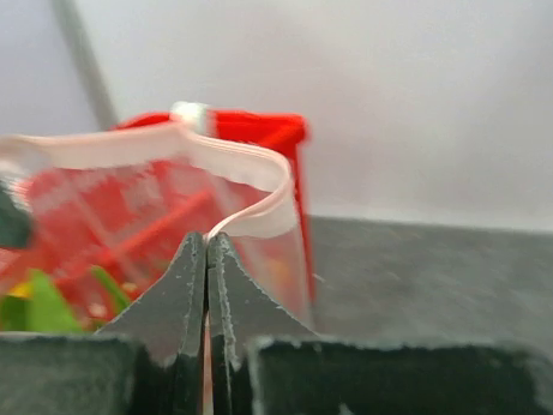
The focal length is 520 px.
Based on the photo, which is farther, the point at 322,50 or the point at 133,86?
the point at 133,86

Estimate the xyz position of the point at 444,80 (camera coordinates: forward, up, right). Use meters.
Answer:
(0.687, 0.163, 0.212)

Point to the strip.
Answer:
(252, 218)

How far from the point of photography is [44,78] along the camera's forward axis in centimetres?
91.6

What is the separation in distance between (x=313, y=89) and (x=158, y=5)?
1.011ft

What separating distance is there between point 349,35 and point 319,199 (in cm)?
28.0

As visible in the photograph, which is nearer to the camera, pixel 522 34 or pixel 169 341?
pixel 169 341

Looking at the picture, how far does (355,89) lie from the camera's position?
2.469 ft

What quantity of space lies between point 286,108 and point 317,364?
810 mm

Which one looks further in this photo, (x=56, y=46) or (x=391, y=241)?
(x=56, y=46)

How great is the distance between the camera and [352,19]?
704mm

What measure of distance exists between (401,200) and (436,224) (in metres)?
0.07

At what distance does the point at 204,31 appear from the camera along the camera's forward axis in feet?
2.72

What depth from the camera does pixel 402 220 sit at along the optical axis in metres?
0.80

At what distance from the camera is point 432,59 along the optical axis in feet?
2.23

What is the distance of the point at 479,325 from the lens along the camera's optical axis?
579 mm

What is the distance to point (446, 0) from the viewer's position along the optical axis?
0.64m

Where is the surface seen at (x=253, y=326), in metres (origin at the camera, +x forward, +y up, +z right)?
(0.083, -0.019, -0.004)
